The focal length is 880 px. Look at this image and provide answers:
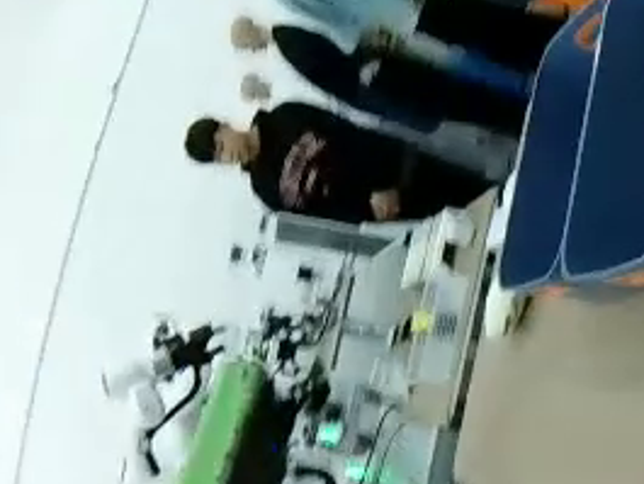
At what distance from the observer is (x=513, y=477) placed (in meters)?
0.984

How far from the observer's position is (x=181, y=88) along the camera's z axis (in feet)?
15.602

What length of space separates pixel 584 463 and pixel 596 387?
0.243 feet

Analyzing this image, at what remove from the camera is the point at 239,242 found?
15.560ft

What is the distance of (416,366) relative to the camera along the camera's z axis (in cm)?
248.5

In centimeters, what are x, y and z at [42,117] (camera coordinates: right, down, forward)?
(-152.3, -62.7, 457.7)

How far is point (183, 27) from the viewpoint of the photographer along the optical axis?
15.703 feet

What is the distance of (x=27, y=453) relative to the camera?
14.336ft

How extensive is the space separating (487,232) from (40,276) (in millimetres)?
3041

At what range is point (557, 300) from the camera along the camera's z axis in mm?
985

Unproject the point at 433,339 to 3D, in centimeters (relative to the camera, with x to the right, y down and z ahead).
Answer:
(29.5, 26.4, 235.5)

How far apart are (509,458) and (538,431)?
0.306 feet

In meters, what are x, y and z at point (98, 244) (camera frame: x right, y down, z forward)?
(-1.187, 0.030, 4.582)

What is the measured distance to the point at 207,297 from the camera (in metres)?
4.679

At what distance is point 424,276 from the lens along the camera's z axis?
8.482 feet
